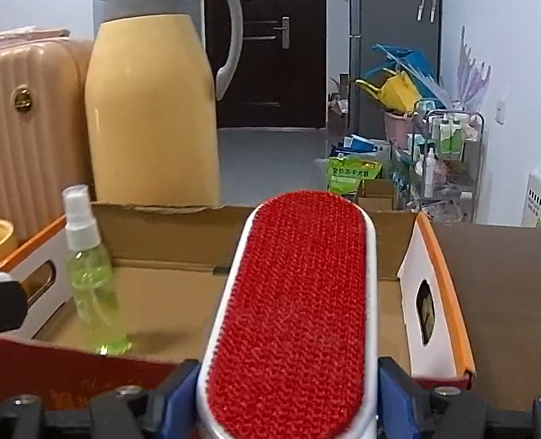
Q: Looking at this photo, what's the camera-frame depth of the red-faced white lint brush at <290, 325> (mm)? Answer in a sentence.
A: The depth of the red-faced white lint brush at <290, 325> is 135 millimeters.
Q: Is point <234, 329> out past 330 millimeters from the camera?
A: No.
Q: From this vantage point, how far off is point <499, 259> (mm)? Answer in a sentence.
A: The distance between the camera and point <499, 259> comes out to 481 millimeters.
